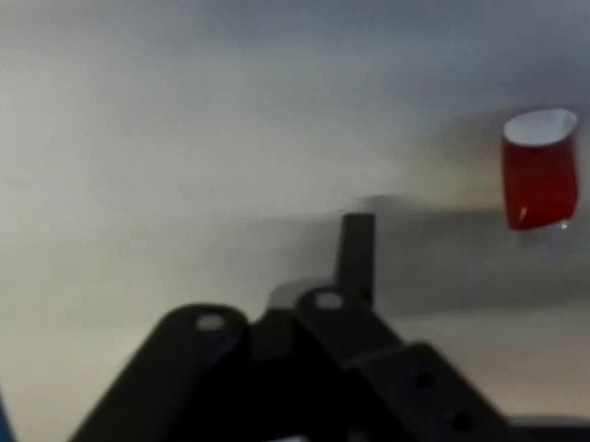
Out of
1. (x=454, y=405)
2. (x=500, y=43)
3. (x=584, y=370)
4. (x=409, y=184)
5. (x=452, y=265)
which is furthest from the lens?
(x=584, y=370)

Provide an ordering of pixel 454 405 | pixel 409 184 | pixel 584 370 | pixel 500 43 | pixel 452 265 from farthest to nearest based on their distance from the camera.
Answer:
1. pixel 584 370
2. pixel 452 265
3. pixel 409 184
4. pixel 500 43
5. pixel 454 405

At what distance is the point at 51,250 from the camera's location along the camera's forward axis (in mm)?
196

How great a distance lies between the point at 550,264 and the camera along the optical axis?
0.654 ft

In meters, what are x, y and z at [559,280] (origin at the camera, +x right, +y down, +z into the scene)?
(0.076, 0.017, 0.205)

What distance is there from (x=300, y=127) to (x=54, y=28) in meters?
0.05

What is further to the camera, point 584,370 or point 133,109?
point 584,370

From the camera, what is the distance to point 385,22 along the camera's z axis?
0.475 ft

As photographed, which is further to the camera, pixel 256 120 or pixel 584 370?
pixel 584 370

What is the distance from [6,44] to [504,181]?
10.9 cm

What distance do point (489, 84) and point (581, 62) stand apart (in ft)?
0.07

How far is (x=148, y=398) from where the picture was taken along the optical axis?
0.10 m

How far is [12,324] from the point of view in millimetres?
218

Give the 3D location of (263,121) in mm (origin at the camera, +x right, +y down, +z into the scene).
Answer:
(-7, -22, 164)

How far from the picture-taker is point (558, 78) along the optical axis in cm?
15.4

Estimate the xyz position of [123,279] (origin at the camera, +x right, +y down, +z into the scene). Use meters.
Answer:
(-0.045, 0.015, 0.204)

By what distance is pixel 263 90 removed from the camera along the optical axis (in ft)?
0.52

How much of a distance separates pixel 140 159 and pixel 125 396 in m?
0.08

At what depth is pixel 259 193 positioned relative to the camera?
0.18 m

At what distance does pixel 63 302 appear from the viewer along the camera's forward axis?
0.21 m

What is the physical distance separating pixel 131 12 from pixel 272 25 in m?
0.03

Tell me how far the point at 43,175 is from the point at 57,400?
0.10m

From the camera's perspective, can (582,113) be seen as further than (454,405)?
Yes
